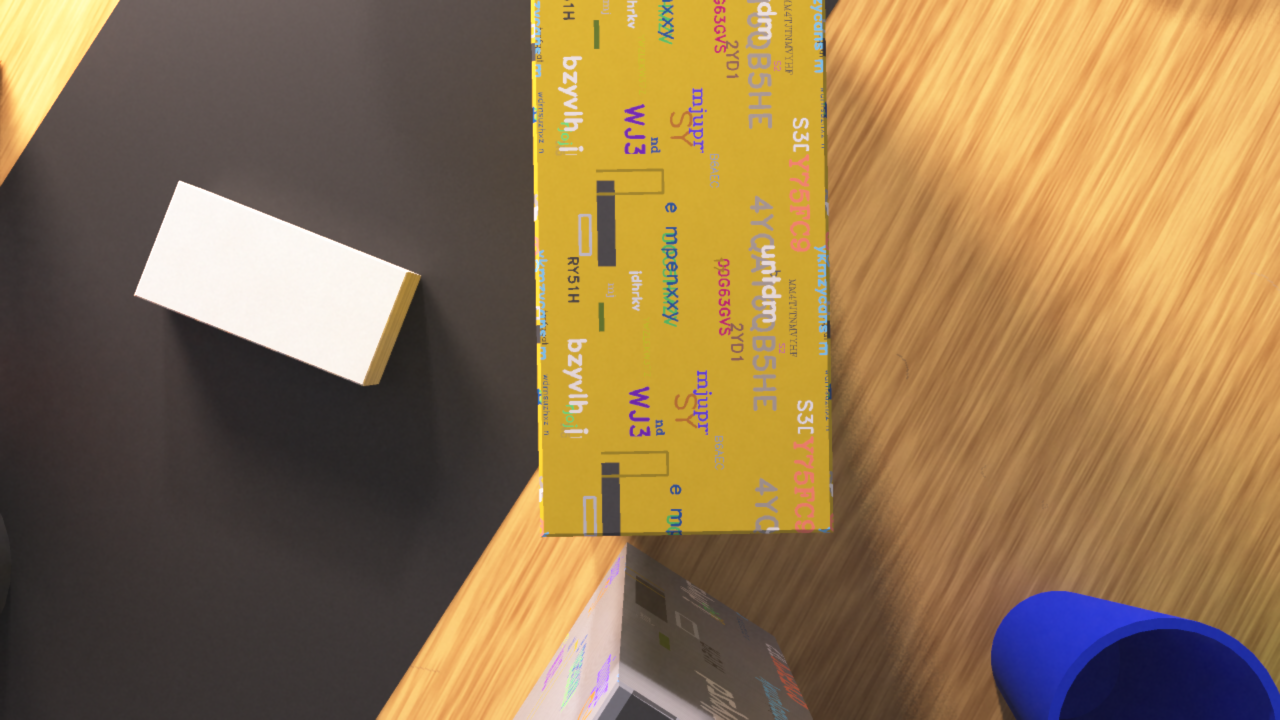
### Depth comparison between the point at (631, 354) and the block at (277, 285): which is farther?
Between the point at (631, 354) and the block at (277, 285), the object deeper in the scene is the block at (277, 285).

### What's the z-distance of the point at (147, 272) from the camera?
From the viewpoint of this photo, the point at (147, 272) is 49.1 centimetres away.

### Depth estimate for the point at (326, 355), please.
The camera's distance to the point at (326, 355) comes out to 49.1 centimetres.

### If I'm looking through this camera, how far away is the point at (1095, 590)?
From where the picture was taken, the point at (1095, 590) is about 52.2 centimetres away.

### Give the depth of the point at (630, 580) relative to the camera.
Along the camera's viewing axis, the point at (630, 580) is 44.2 centimetres out.

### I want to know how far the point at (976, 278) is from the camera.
The point at (976, 278) has a depth from the camera of 52.1 centimetres.

